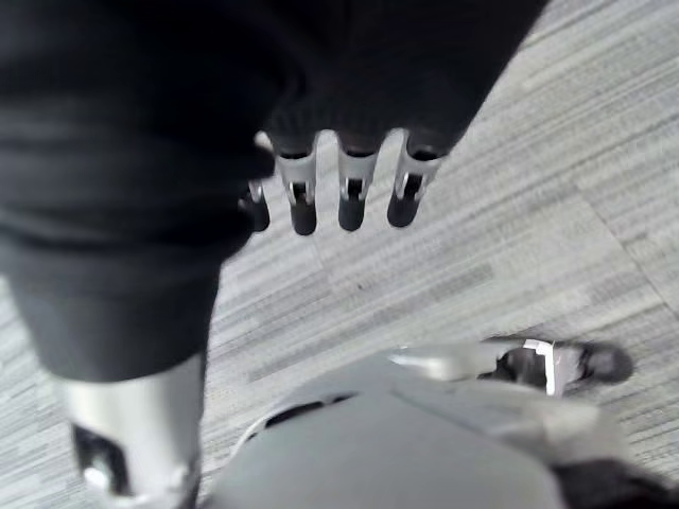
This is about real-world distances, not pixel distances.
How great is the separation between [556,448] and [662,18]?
2.659 feet

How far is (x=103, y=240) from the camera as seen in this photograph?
0.049 m

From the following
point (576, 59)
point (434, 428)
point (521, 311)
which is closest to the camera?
point (434, 428)

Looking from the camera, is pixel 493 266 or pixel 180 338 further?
pixel 493 266

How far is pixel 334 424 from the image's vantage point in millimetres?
124

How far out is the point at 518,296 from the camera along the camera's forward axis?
1.669 ft

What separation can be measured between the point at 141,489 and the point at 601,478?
15.1 cm

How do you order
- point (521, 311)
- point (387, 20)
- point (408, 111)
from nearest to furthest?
point (387, 20)
point (408, 111)
point (521, 311)

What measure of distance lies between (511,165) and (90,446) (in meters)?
0.657

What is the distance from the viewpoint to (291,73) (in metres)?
0.061

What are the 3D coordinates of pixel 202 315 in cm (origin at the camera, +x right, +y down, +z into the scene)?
(-2.7, 1.0, 6.7)

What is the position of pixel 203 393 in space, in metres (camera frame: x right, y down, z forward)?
(-0.030, 0.030, 0.076)

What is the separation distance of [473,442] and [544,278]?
478 mm

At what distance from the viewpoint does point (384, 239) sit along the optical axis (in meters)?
0.619

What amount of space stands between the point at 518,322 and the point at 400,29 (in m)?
0.535

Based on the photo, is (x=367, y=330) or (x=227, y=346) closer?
(x=367, y=330)

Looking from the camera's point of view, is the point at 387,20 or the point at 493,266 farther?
the point at 493,266

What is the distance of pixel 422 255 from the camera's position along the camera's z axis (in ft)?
1.907

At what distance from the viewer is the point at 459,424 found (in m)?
0.130

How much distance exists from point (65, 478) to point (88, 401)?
1.037 m

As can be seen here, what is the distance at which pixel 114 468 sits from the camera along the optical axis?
65mm

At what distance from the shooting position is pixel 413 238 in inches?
23.53

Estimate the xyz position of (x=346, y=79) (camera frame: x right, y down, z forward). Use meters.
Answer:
(0.003, -0.040, 0.069)
